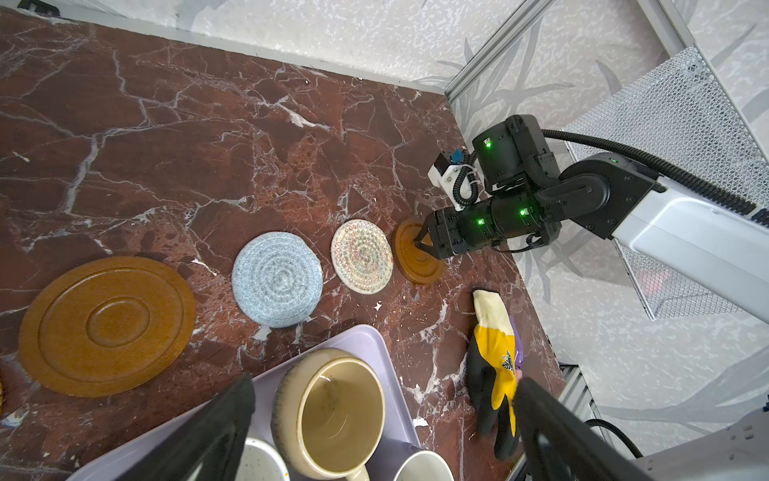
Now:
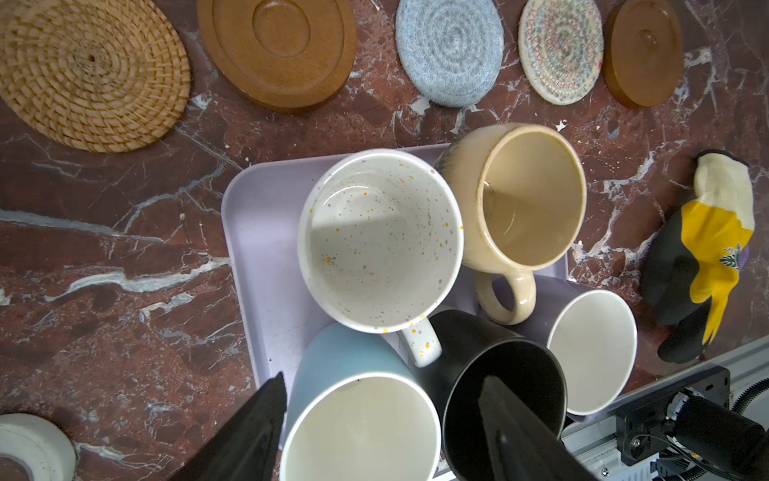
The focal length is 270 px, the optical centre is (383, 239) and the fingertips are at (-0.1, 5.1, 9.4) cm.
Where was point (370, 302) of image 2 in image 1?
out of view
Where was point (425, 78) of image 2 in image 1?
[262, 314]
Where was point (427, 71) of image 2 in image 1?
[263, 308]
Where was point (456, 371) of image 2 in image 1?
out of view
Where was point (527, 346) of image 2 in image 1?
out of view
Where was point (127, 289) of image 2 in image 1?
out of view
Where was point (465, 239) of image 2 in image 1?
[292, 478]
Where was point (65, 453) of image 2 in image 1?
out of view
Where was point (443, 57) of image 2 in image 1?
[276, 294]
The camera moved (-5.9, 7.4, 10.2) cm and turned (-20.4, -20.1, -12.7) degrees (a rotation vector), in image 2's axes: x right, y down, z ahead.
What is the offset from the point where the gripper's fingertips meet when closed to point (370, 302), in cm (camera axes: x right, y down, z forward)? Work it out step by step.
In image 1: out of view, so can't triangulate
Depth ≈ 17.3 cm
Right of the camera ≈ -0.8 cm
Down from the camera ≈ 3.8 cm
From the fingertips = (right, down, depth) - fingertips = (-0.8, 3.8, 17.3) - (-0.1, 5.1, 9.4) = (-0.7, -1.3, 7.9) cm
Between the fingers? no
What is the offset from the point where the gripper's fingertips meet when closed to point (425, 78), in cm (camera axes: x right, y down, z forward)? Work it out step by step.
In image 1: (262, 314)
Lens distortion: small, but non-square pixels can throw off triangulation
Depth ≈ 23.3 cm
Right of the camera ≈ 3.6 cm
Down from the camera ≈ -13.0 cm
From the fingertips = (right, down, depth) - fingertips = (3.6, -13.0, 23.3) - (-0.1, 5.1, 9.4) = (3.7, -18.1, 13.9) cm
Between the fingers? no
